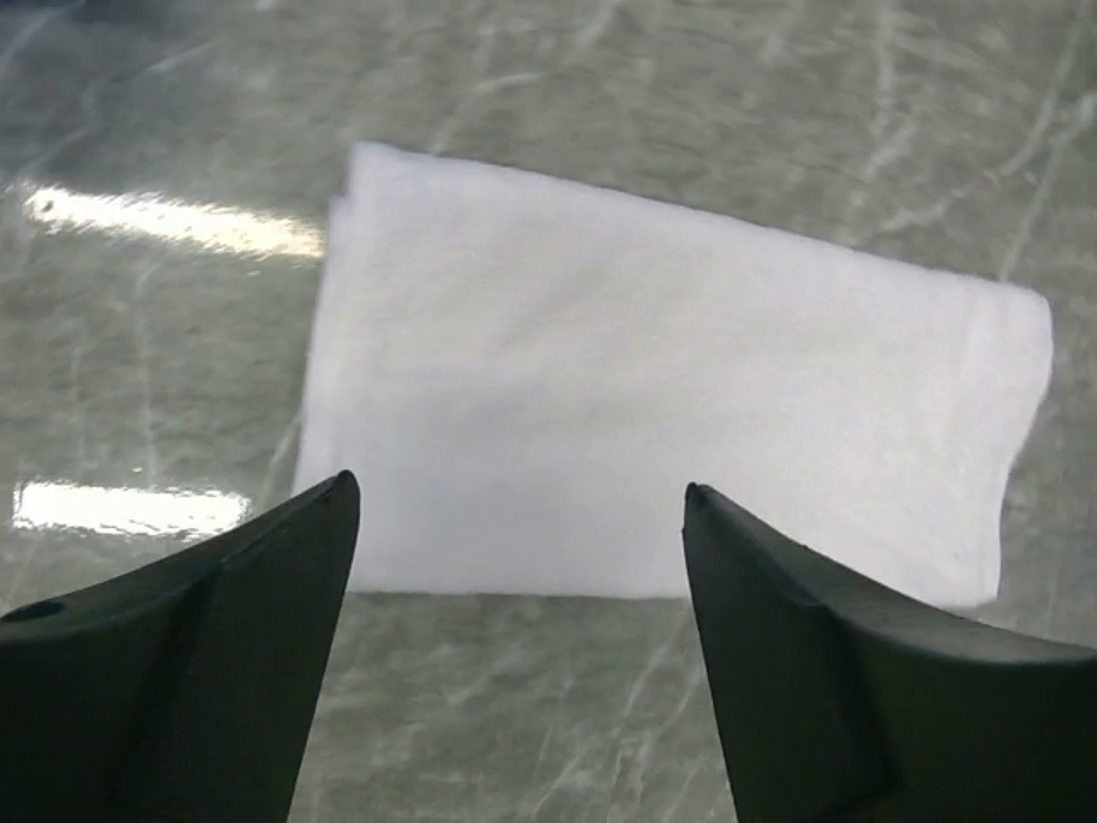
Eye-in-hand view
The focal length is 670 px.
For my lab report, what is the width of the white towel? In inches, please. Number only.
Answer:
7
